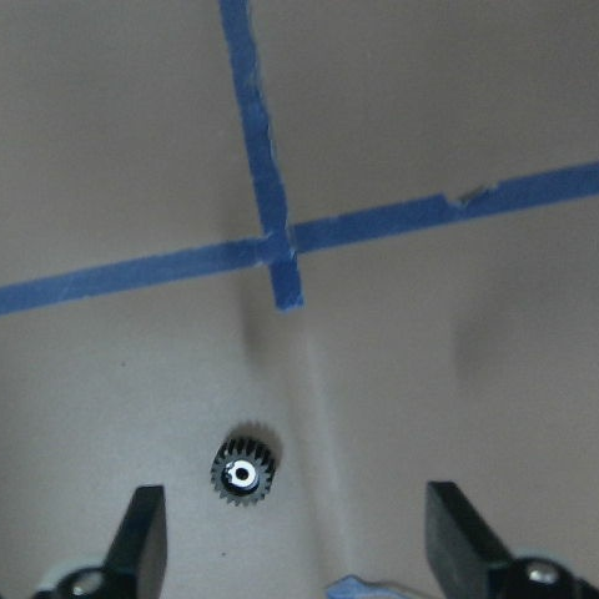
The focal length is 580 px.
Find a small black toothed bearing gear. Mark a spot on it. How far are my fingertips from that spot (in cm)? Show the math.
Where the fingertips would meet: at (293, 508), depth ≈ 16.0 cm
Small black toothed bearing gear: at (243, 464), depth ≈ 20.1 cm
Ahead = object depth − fingertip depth = 20.1 − 16.0 = 4.1 cm
Right of the fingertips ≈ -1.4 cm
Down from the fingertips ≈ 0.0 cm
Straight-line distance = √(ahead² + right² + down²) = √(4.1² + (-1.4)² + 0.0²) = 4.3 cm
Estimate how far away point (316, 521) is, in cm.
20.8
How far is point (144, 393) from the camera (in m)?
0.208
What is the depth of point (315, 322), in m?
0.196
